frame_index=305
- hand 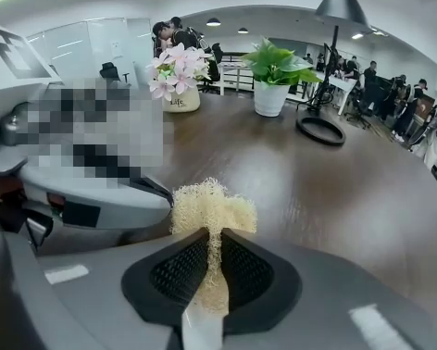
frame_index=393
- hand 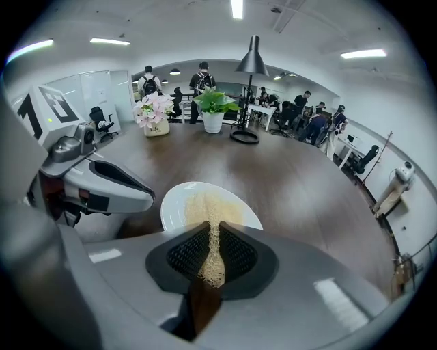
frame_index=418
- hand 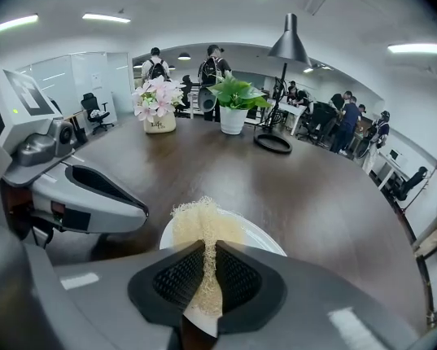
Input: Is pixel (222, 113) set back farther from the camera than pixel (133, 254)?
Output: yes
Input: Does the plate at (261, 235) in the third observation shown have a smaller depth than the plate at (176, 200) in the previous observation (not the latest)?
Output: yes
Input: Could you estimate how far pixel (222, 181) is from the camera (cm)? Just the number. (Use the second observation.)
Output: 23.1
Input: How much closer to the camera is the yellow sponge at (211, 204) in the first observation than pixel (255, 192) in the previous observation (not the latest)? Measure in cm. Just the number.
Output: 9.6
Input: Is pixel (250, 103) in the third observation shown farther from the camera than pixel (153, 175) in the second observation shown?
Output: yes
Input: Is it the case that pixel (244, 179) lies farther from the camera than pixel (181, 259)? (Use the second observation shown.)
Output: yes
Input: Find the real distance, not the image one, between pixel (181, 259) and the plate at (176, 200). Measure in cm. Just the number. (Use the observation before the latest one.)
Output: 12.2
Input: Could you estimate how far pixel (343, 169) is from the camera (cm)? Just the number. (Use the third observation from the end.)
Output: 22.0
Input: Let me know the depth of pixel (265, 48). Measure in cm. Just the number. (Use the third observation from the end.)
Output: 25.2
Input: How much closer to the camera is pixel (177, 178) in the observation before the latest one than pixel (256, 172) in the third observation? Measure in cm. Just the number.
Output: 4.7
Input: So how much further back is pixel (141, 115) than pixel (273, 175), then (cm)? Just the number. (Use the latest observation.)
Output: 4.5
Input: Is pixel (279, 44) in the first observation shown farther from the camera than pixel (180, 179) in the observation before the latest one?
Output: yes
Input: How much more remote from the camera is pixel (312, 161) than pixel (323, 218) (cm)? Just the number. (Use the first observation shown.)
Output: 7.9
